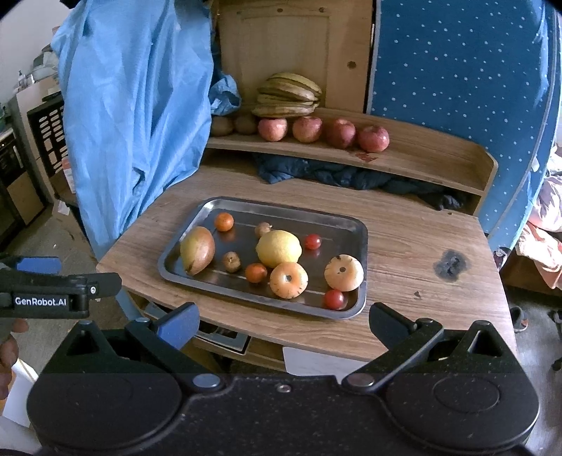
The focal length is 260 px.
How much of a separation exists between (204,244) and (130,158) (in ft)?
0.728

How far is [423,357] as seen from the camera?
67 millimetres

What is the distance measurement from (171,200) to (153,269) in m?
0.180

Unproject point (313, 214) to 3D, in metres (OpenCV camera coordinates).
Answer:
(0.049, -0.048, 0.441)

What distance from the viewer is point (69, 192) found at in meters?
0.603

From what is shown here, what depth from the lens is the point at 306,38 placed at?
432mm

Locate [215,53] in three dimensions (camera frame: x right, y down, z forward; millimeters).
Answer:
(-164, -454, 498)

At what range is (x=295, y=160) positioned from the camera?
51.9 cm

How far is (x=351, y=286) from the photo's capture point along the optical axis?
0.317 metres

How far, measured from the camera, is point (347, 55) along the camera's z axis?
0.431 m

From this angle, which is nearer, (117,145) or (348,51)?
(117,145)

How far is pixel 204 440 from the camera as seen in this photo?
0.120ft

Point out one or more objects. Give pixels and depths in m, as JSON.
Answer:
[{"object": "blue dotted panel", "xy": [457, 88], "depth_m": 0.387}, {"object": "steel tray", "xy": [355, 225], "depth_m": 0.426}, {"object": "mango", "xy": [197, 250], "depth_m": 0.339}, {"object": "raised shelf", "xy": [422, 154], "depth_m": 0.510}, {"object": "light blue cloth", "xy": [137, 105], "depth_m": 0.365}, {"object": "big yellow citrus", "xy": [278, 248], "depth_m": 0.343}]

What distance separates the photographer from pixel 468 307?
311mm

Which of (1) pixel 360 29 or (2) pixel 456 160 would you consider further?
(2) pixel 456 160

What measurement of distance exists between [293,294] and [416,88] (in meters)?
0.477

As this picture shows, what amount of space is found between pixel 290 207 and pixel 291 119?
216mm
